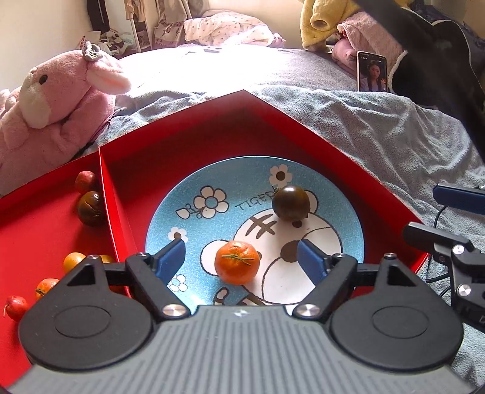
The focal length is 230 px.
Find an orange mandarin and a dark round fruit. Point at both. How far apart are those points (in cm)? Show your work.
Orange mandarin: pixel (237, 262), depth ≈ 18.0 cm
Dark round fruit: pixel (290, 202), depth ≈ 21.8 cm
Difference across the image ≈ 7.0 cm
Depth difference = 21.8 - 18.0 = 3.8 cm
Straight-line distance = √(difference across the image² + depth difference²) = √(7.0² + 3.8²) = 8.0 cm
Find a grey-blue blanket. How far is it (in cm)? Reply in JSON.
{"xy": [363, 121], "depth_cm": 30.8}
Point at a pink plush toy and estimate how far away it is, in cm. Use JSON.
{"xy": [57, 103], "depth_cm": 28.3}
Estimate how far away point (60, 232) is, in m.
0.206
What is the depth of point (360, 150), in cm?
30.4
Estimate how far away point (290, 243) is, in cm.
21.8
